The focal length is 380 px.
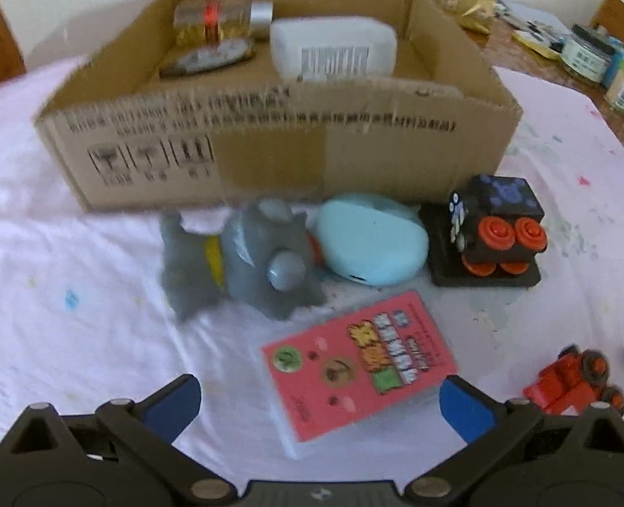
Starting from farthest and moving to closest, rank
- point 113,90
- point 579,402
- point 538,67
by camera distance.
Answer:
point 538,67, point 113,90, point 579,402

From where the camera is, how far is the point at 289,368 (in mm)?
151

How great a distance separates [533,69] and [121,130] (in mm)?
478

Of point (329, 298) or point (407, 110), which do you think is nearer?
point (407, 110)

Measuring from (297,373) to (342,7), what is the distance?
1.143ft

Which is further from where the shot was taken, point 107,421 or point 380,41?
point 380,41

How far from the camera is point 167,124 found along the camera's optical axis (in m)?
0.161

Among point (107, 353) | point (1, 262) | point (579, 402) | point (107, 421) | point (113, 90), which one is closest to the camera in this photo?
point (107, 421)

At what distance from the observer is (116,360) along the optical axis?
160 mm

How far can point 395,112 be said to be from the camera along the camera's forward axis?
16.1 centimetres

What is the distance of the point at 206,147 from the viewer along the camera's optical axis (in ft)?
0.579

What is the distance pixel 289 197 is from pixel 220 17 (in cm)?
21.4

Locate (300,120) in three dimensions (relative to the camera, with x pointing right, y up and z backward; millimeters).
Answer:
(-6, 61, -165)

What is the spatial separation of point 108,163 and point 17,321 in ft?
0.350

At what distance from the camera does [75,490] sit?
1.87 inches

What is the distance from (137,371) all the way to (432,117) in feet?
0.601

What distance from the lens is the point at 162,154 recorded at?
17.7cm

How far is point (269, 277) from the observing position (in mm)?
152

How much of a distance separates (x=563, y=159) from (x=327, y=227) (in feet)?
0.782

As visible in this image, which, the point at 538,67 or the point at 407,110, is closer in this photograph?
the point at 407,110

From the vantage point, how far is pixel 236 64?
0.956 feet

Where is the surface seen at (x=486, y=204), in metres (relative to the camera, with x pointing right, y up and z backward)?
(0.089, 0.027, -0.176)

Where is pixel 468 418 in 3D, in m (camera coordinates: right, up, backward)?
(0.051, -0.053, -0.105)
